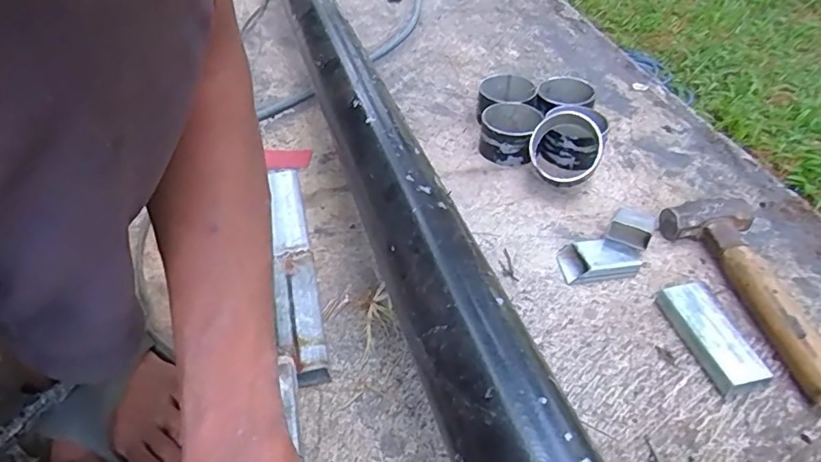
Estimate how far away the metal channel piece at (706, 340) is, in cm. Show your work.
Edge pixels: (672, 286), (751, 390)
Actual span ≈ 10.9 cm
Apparent span = √((751 − 672)² + (390 − 286)²) = 131 px
Focal length ≈ 530 px
Depth = focal length × actual span / apparent span = 530 × 10.9 / 131 = 44.1 cm
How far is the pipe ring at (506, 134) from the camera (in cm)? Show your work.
Edge pixels: (480, 119), (542, 119)
Actual span ≈ 7.6 cm
Apparent span = 542 − 480 = 62 px
Depth = focal length × actual span / apparent span = 530 × 7.6 / 62 = 65.0 cm
